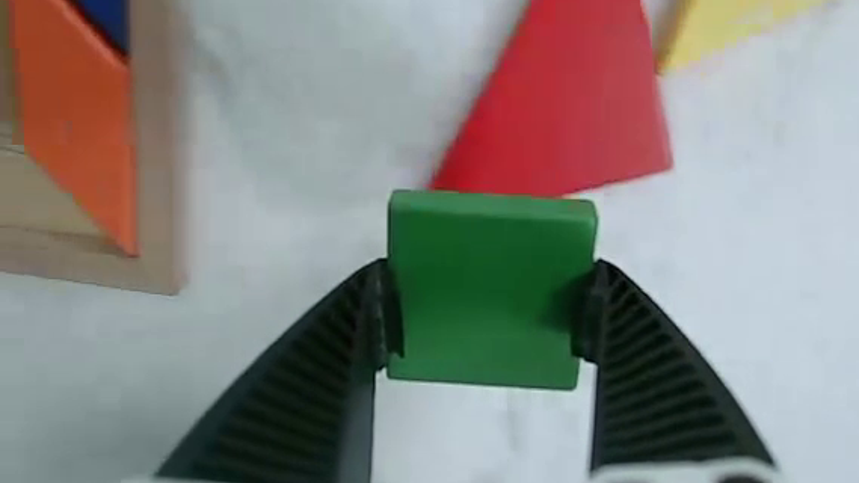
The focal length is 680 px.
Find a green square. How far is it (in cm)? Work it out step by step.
Location: (491, 269)
Endpoints: (397, 284), (579, 295)
Size in pixels = sqrt((579 - 397)**2 + (295 - 284)**2) = 182 px
Real size ~ 3.4 cm
Distance = focal length * real size / size in pixels = 680 * 3.4 / 182 = 12.7 cm
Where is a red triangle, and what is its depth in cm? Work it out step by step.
Location: (565, 118)
Endpoints: (517, 25), (660, 103)
Size in pixels = sqrt((660 - 517)**2 + (103 - 25)**2) = 163 px
Real size ~ 3.8 cm
Distance = focal length * real size / size in pixels = 680 * 3.8 / 163 = 15.9 cm
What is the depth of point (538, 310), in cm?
13.0
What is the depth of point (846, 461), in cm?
20.5
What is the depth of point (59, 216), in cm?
17.7
